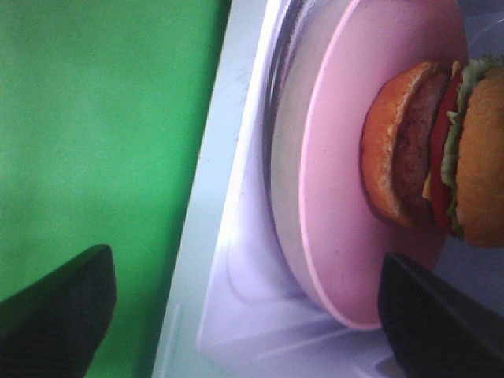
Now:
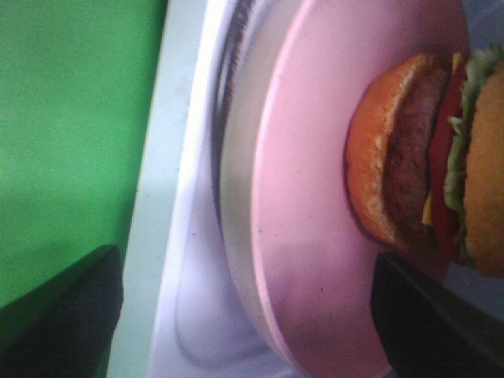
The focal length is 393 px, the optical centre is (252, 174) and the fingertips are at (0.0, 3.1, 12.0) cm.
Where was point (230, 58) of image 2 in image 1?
[280, 57]
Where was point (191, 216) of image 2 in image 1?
[243, 178]
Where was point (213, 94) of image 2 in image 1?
[265, 86]
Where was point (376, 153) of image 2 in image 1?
[387, 139]
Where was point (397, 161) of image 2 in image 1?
[404, 146]
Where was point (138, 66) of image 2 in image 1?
[201, 61]
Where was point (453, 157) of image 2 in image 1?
[449, 143]
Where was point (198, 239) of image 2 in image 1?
[246, 197]
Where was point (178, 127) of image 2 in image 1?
[237, 107]
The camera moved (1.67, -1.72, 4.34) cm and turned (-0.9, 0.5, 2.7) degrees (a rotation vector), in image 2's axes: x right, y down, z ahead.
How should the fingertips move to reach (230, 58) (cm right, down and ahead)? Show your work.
Same point in image 1: (280, 57)
Lens distortion: small
With the camera's turn undone = (280, 57) rotated by (0.9, -0.5, -2.7) degrees = (271, 49)
Parallax in x = 271 − 230 = 41 px
Pixels from centre = 271 − 252 = 19 px
Depth = (focal length × move right − pixels from centre × move ahead) / parallax = (393 × 1.67 − 19 × 4.34) / 41 = (656.31 − 82.46) / 41 = 573.85 / 41 = 14.0 cm
Right of the camera = (x − centre x) × depth / focal length = (230 − 252) × 14.0 / 393 = -0.8 cm
Down from the camera = (y − centre y) × depth / focal length = (58 − 174) × 14.0 / 393 = -4.1 cm
Offset = (right, down, depth) − fingertips = (-0.8, -4.1, 14.0) − (0.0, 3.1, 12.0) = (-0.8, -7.2, 2.0) cm
Between the fingers? no
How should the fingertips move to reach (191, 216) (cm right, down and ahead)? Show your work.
Same point in image 1: (243, 178)
Lens distortion: small
With the camera's turn undone = (243, 178) rotated by (0.9, -0.5, -2.7) degrees = (240, 172)
Parallax in x = 240 − 191 = 49 px
Pixels from centre = 240 − 252 = -12 px
Depth = (focal length × move right − pixels from centre × move ahead) / parallax = (393 × 1.67 − (-12) × 4.34) / 49 = (656.31 − (-52.08)) / 49 = 708.39 / 49 = 14.5 cm
Right of the camera = (x − centre x) × depth / focal length = (191 − 252) × 14.5 / 393 = -2.3 cm
Down from the camera = (y − centre y) × depth / focal length = (216 − 174) × 14.5 / 393 = 1.5 cm
Offset = (right, down, depth) − fingertips = (-2.3, 1.5, 14.5) − (0.0, 3.1, 12.0) = (-2.3, -1.6, 2.5) cm
Between the fingers? no
